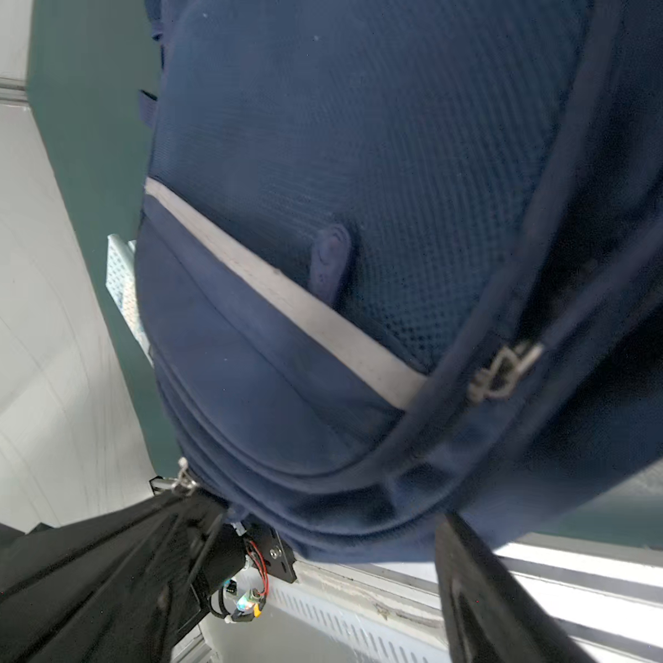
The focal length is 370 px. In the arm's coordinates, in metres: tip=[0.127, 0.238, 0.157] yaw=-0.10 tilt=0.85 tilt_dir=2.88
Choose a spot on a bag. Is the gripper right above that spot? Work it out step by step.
Bag: pixel (387, 139)
Going straight down, the gripper lands at: (510, 362)
Gap right in the picture ~ -0.009 m
Gap up in the picture ~ 0.089 m
Picture right, in the arm's axes = (cos(yaw), sin(yaw)) = (cos(-0.10), sin(-0.10)) = (0.995, -0.100)
Picture up, in the arm's axes = (-sin(yaw), cos(yaw)) = (0.100, 0.995)
Move = gap right * picture right + gap up * picture up = -0.009 * (0.995, -0.100) + 0.089 * (0.100, 0.995) = (0.000, 0.089) m
Goal = tip + move = (0.127, 0.238) + (0.000, 0.089) = (0.127, 0.327) m
Distance to move = sqrt(0.000**2 + 0.089**2) = 0.089 m
Lined up (within 0.02 m)? 0.089 >= 0.02, so no
